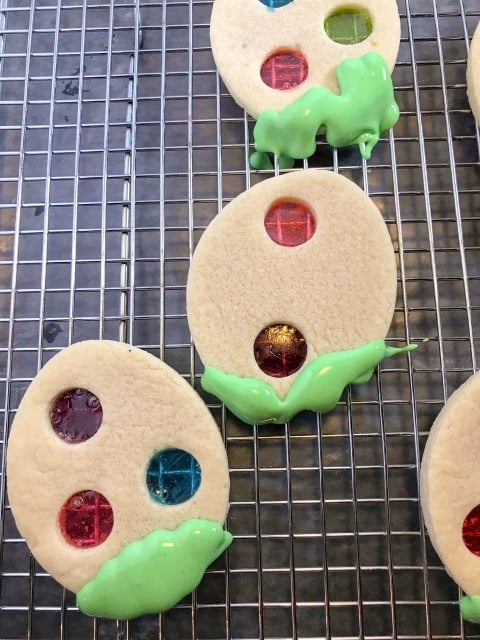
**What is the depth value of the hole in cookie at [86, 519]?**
Roughly 356 mm.

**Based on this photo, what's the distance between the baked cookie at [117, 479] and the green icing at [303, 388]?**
Roughly 65 mm.

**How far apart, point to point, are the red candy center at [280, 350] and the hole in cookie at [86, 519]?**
Roughly 81 mm.

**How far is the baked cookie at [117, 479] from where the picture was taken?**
Roughly 355 mm.

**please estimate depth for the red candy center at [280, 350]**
Roughly 365 mm.

